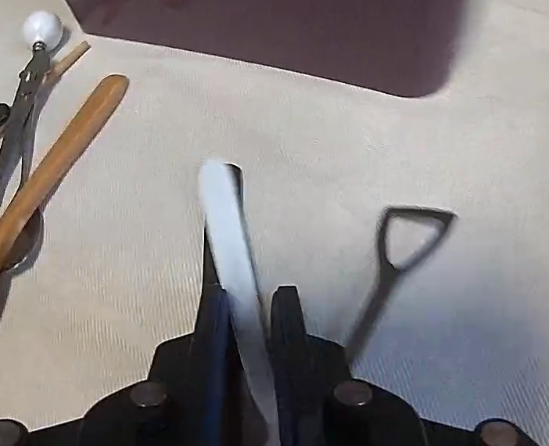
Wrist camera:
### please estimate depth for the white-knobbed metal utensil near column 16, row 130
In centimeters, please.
About 17.8 centimeters

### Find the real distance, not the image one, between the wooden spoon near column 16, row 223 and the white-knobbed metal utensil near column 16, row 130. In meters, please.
About 0.051 meters

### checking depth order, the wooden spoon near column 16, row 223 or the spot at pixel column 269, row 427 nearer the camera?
The spot at pixel column 269, row 427

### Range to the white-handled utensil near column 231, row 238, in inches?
About 5.6 inches

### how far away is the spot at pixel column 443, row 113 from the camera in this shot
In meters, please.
About 0.159 meters

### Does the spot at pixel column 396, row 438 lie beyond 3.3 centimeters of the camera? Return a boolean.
True

